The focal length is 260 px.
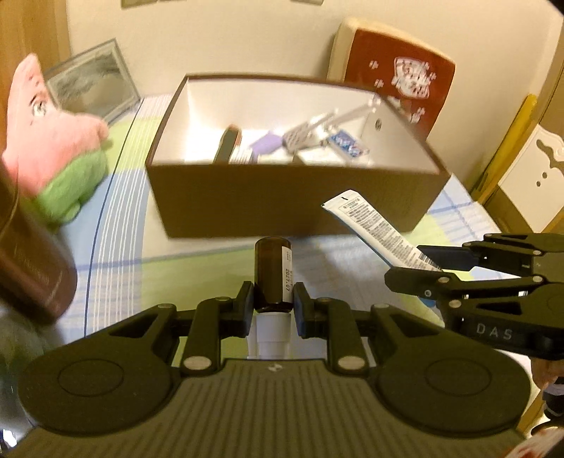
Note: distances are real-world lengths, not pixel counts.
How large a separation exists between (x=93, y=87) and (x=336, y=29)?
58.8cm

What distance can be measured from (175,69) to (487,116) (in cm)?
134.9

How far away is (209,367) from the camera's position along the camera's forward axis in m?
0.059

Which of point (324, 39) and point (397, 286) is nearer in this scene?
point (397, 286)

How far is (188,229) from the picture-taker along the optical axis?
294mm

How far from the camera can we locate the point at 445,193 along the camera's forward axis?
430 millimetres

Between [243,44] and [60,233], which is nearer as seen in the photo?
[60,233]

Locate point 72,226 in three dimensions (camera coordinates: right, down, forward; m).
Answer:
(-0.291, 0.004, 0.294)

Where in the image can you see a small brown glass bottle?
[273, 275]

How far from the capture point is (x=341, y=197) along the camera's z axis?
210 mm

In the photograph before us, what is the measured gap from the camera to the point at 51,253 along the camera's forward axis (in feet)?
0.655

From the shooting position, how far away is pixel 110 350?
0.057 metres

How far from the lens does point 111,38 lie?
0.392 m

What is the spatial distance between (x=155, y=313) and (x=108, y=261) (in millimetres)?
246

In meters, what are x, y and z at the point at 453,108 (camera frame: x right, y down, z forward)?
(0.737, -0.476, 0.820)

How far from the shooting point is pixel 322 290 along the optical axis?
288mm

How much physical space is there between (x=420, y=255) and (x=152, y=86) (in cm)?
64.6

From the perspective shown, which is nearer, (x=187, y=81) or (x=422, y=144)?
(x=422, y=144)
